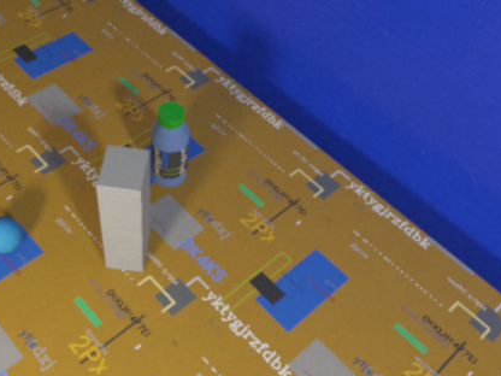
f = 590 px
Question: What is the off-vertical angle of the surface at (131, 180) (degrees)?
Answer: about 90 deg

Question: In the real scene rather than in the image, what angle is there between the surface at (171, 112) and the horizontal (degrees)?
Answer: about 0 deg

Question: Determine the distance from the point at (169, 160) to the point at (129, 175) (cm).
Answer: about 14.7 cm

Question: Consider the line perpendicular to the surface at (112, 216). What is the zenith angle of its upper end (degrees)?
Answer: about 90 deg

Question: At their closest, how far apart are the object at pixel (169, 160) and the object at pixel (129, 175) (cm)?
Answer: about 7.2 cm

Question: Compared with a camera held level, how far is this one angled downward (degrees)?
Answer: about 51 deg

